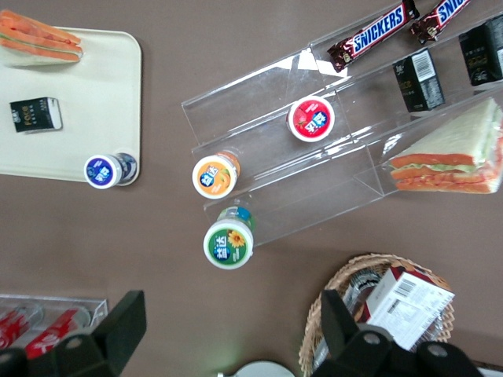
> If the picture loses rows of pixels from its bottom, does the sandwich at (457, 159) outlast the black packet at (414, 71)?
no
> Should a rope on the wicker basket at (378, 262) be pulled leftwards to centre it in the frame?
yes
